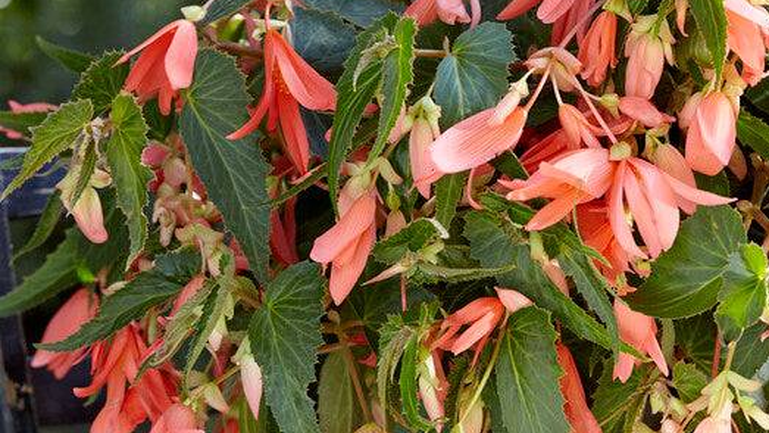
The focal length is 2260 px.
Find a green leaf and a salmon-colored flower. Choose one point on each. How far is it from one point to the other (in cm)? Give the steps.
Green leaf: pixel (541, 430), depth ≈ 106.6 cm
Salmon-colored flower: pixel (288, 97), depth ≈ 115.3 cm
Difference across the image ≈ 20.7 cm
Depth difference = 115.3 − 106.6 = 8.7 cm
Straight-line distance = √(difference across the image² + depth difference²) = √(20.7² + 8.7²) = 22.5 cm
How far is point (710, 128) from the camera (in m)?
1.073
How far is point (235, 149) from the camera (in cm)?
113.7
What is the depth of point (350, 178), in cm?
109.8
